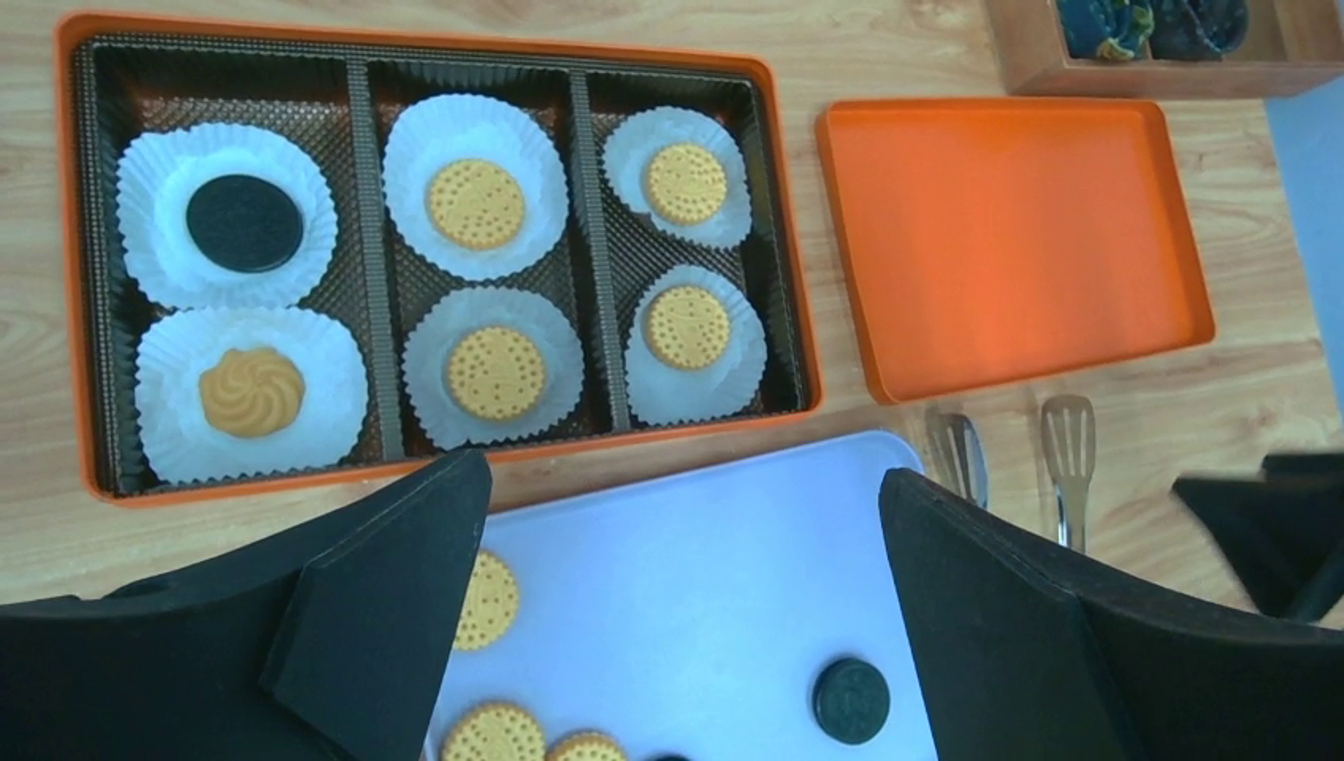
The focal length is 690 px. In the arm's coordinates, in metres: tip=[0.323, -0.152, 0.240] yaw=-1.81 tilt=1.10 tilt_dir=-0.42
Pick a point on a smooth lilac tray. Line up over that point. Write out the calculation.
Smooth lilac tray: at (702, 574)
Spot straight below the gripper: (547, 499)
Gap right in the picture ≈ 0.089 m
Gap up in the picture ≈ -0.038 m
Picture right, in the arm's axes = (cos(yaw), sin(yaw)) = (cos(-1.81), sin(-1.81)) = (-0.237, -0.972)
Picture up, in the arm's axes = (-sin(yaw), cos(yaw)) = (0.972, -0.237)
Move = gap right × picture right + gap up × picture up = 0.089 × (-0.237, -0.972) + (-0.038) × (0.972, -0.237) = (-0.058, -0.078) m
Goal = tip + move = (0.323, -0.152) + (-0.058, -0.078) = (0.265, -0.230) m
Distance to move = √((-0.058)² + (-0.078)²) = 0.097 m
Already lined up (within 0.02 m)? 0.097 ≥ 0.02, so no
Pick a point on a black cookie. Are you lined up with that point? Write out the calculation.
Black cookie: at (244, 217)
Spot straight below the gripper: (547, 499)
Gap right in the picture ≈ -0.150 m
Gap up in the picture ≈ 0.125 m
Picture right, in the arm's axes = (cos(yaw), sin(yaw)) = (cos(-1.81), sin(-1.81)) = (-0.237, -0.972)
Picture up, in the arm's axes = (-sin(yaw), cos(yaw)) = (0.972, -0.237)
Move = gap right × picture right + gap up × picture up = -0.150 × (-0.237, -0.972) + 0.125 × (0.972, -0.237) = (0.157, 0.116) m
Goal = tip + move = (0.323, -0.152) + (0.157, 0.116) = (0.480, -0.036) m
Distance to move = √(0.157² + 0.116²) = 0.195 m
Lined up (within 0.02 m)? 0.195 ≥ 0.02, so no
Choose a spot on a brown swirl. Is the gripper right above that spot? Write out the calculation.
Brown swirl: at (254, 381)
Spot straight below the gripper: (547, 499)
Gap right in the picture ≈ -0.137 m
Gap up in the picture ≈ 0.048 m
Picture right, in the arm's axes = (cos(yaw), sin(yaw)) = (cos(-1.81), sin(-1.81)) = (-0.237, -0.972)
Picture up, in the arm's axes = (-sin(yaw), cos(yaw)) = (0.972, -0.237)
Move = gap right × picture right + gap up × picture up = -0.137 × (-0.237, -0.972) + 0.048 × (0.972, -0.237) = (0.079, 0.122) m
Goal = tip + move = (0.323, -0.152) + (0.079, 0.122) = (0.402, -0.030) m
Distance to move = √(0.079² + 0.122²) = 0.145 m
Lined up (within 0.02 m)? 0.145 ≥ 0.02, so no
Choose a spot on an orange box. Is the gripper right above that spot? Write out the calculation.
Orange box: at (1019, 252)
Spot straight below the gripper: (547, 499)
Gap right in the picture ≈ 0.328 m
Gap up in the picture ≈ 0.185 m
Picture right, in the arm's axes = (cos(yaw), sin(yaw)) = (cos(-1.81), sin(-1.81)) = (-0.237, -0.972)
Picture up, in the arm's axes = (-sin(yaw), cos(yaw)) = (0.972, -0.237)
Move = gap right × picture right + gap up × picture up = 0.328 × (-0.237, -0.972) + 0.185 × (0.972, -0.237) = (0.102, -0.363) m
Goal = tip + move = (0.323, -0.152) + (0.102, -0.363) = (0.425, -0.515) m
Distance to move = √(0.102² + (-0.363)²) = 0.377 m
Lined up (within 0.02 m)? 0.377 ≥ 0.02, so no
